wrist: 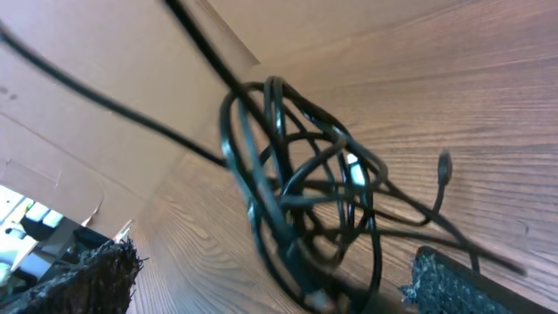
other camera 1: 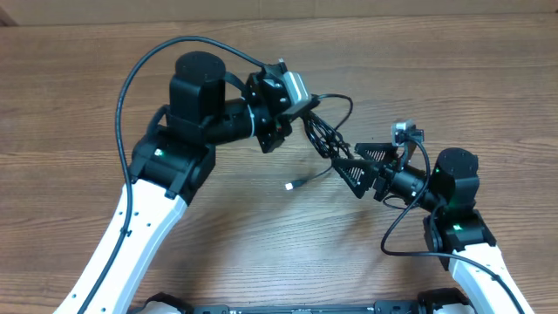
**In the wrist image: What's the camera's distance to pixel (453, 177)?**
I'd estimate 11.6 inches.

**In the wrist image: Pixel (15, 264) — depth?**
Roughly 107.2 inches.

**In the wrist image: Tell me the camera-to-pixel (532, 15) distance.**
I'd say 13.9 inches.

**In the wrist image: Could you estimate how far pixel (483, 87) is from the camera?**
The depth is 13.2 inches.

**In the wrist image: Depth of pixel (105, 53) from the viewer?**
31.7 inches or so.

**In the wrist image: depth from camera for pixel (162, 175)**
Pixel (162, 175) sits about 36.0 inches away.

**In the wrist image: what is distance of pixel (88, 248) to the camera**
About 107.8 inches.

